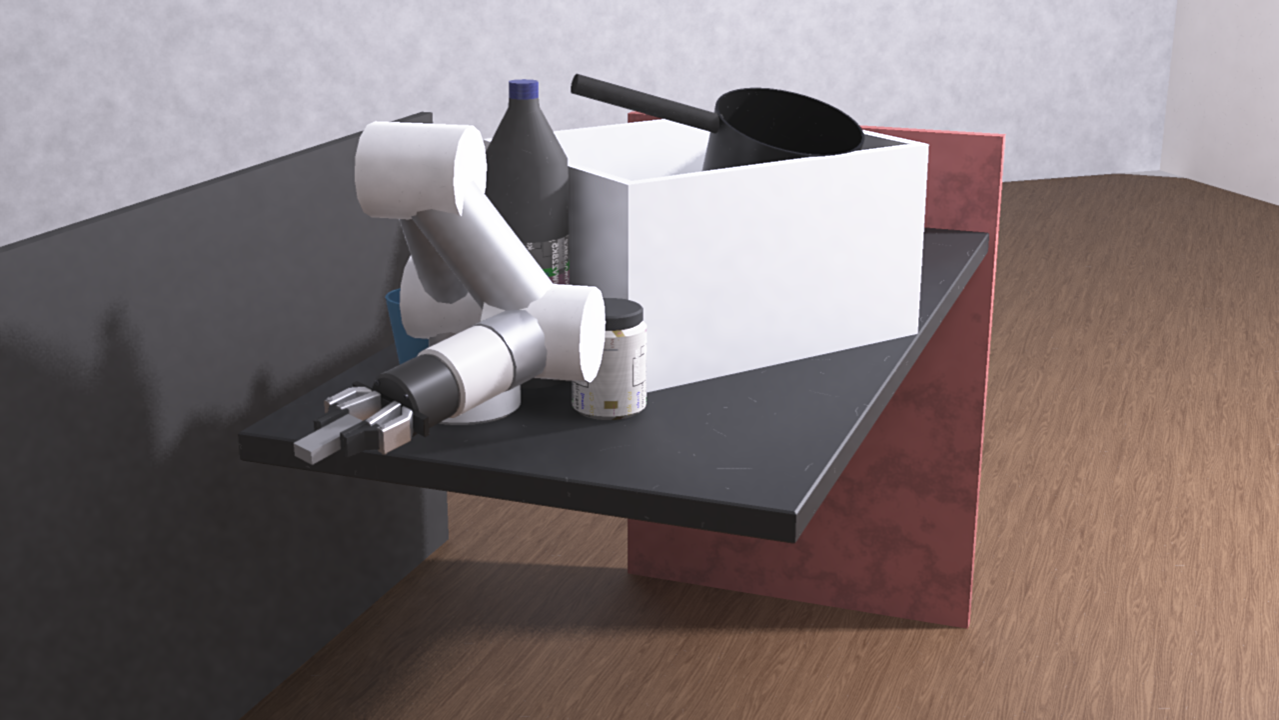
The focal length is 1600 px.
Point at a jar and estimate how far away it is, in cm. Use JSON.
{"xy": [617, 366], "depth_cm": 154.6}
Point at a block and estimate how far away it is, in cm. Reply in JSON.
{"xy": [323, 440], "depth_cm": 127.5}
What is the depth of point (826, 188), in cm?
171.3
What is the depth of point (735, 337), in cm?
169.6
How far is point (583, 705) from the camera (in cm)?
229.4
